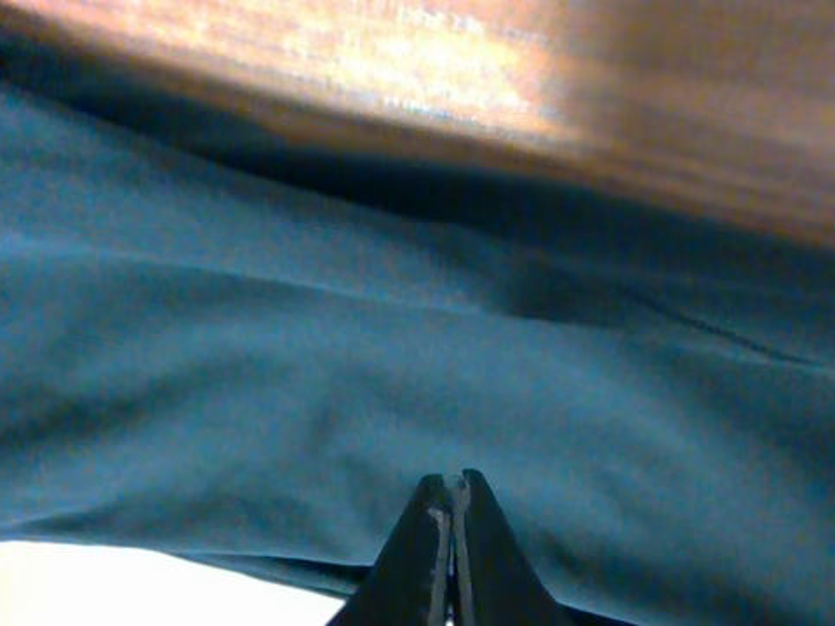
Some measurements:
Prompt: In gripper-forward terms, how far away is the black fabric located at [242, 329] from the tips? Use a full sentence.
Response: For the fingertips to be even with the black fabric, the arm must advance 6.9 cm.

Prompt: In the wrist view, how should the gripper be shifted to sit in line with the black fabric? Use a full sentence.
Response: The planar move that aligns the end effector with the black fabric is 5.9 cm to the left and 0.1 cm up.

